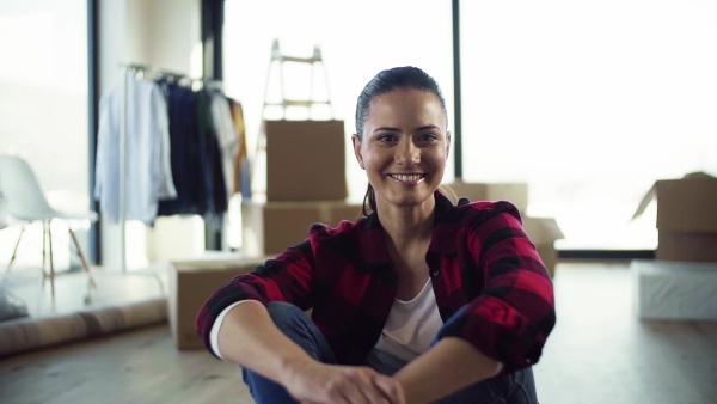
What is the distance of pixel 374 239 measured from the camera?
47.4 inches

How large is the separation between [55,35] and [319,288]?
3982mm

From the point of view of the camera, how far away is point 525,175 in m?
4.88

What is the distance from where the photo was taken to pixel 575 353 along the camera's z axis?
2330mm

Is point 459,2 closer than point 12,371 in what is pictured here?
No

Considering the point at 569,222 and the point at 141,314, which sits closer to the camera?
the point at 141,314

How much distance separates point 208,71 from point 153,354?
3369mm

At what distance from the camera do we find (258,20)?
5.28 metres

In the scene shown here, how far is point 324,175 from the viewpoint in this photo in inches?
121

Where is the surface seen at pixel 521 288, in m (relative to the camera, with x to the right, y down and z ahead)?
(0.22, 0.12, 0.93)

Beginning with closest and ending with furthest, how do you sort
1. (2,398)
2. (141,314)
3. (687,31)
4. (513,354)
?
(513,354), (2,398), (141,314), (687,31)

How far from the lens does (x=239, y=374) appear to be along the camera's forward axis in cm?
212

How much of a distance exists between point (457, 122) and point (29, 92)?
2867 mm

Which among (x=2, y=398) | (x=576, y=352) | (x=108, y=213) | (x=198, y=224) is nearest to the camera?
(x=2, y=398)

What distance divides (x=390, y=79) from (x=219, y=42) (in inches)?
175

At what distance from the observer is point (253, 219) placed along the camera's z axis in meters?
3.13

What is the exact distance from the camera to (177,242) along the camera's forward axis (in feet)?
16.7

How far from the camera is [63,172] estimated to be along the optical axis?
4539 mm

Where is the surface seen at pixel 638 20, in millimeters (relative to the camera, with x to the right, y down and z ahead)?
(1901, -1228, 4555)

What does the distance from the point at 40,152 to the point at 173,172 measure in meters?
1.14

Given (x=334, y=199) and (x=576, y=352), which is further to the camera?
(x=334, y=199)

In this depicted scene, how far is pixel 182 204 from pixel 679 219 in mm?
2570

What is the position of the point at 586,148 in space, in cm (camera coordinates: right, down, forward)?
(161, -38, 474)
